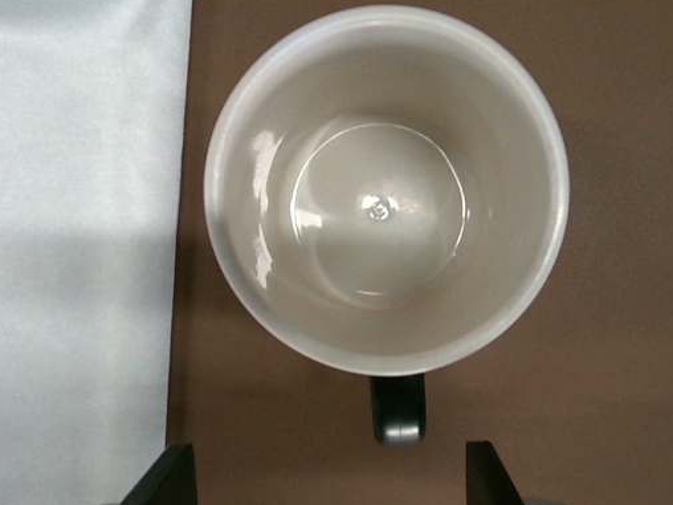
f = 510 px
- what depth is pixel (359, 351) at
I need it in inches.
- 5.8 in
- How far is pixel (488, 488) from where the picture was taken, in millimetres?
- 120 mm
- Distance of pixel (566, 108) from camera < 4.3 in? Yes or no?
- no
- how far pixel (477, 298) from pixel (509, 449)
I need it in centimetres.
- 8.4 cm
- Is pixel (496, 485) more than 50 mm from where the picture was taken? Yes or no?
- yes
